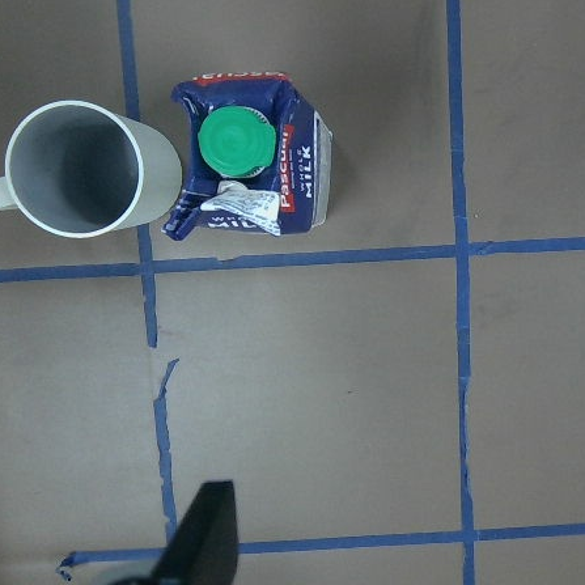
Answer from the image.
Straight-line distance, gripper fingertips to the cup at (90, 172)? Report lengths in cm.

39.8 centimeters

